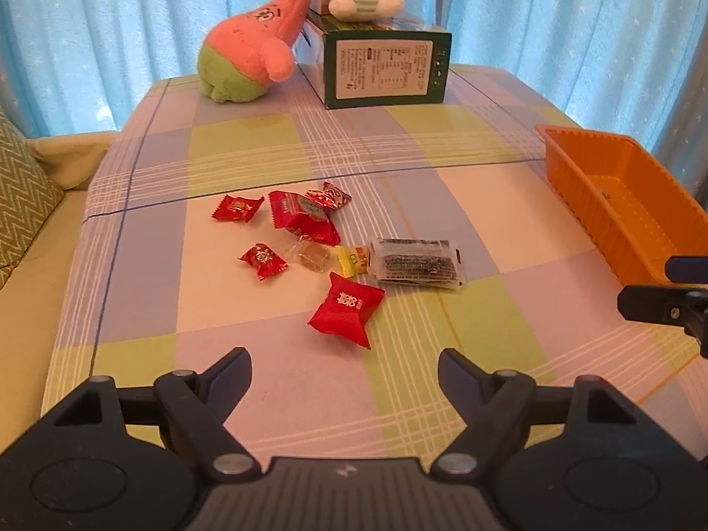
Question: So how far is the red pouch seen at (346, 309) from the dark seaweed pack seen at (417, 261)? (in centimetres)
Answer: 7.8

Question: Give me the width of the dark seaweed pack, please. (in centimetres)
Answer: 4.0

